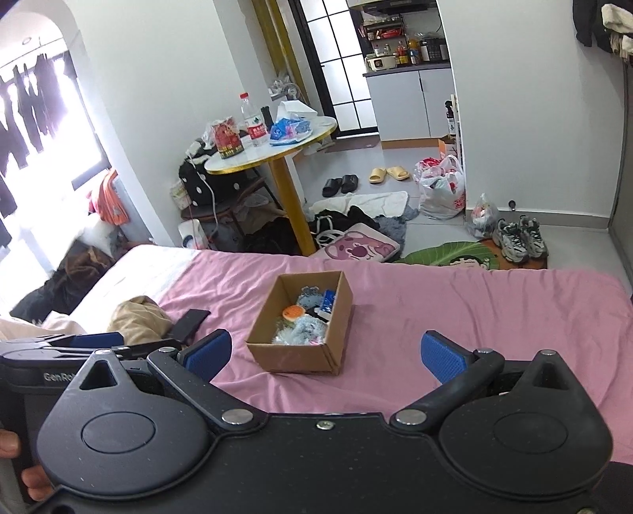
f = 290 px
If I'm looking through this camera, how far away is the pink bed sheet seen at <519, 313>?
45.2 cm
From the cardboard box seen at <273, 358>, how far is the pink bed sheet seen at <519, 313>?
45.1 cm
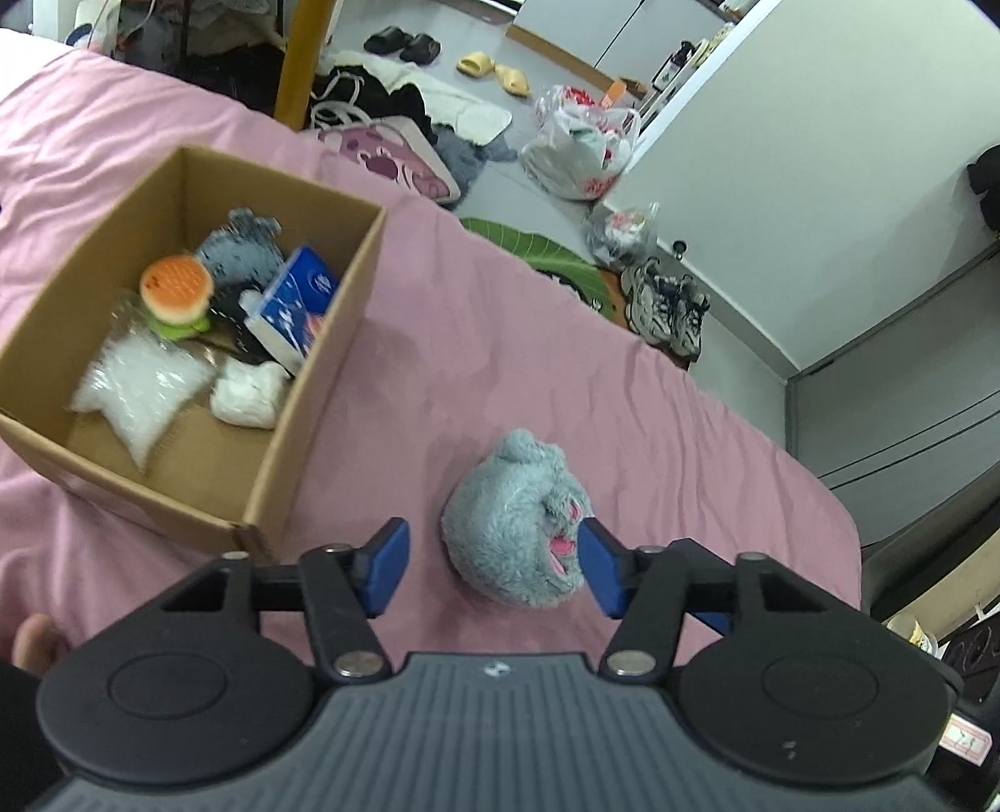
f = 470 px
If I'm looking through this camera, how far away is the blue toy seen at <512, 517>?
22.4 cm
From the cardboard box seen at <217, 486>, how far is the blue toy seen at <512, 517>?
15.6 cm
